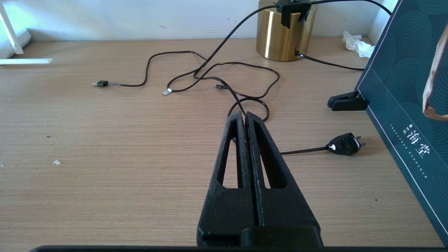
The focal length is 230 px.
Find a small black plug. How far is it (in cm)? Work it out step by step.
Position in the image: (344, 145)
Edges: (340, 135), (350, 155)
Span in the image = √((350 − 340)² + (155 − 135)²) = 22 px
Actual span ≈ 3.2 cm
Distance from the camera = focal length × actual span / span in the image = 230 × 3.2 / 22 = 33.5 cm
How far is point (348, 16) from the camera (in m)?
0.545
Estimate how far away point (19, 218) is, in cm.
28.2
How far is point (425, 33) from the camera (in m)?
0.279
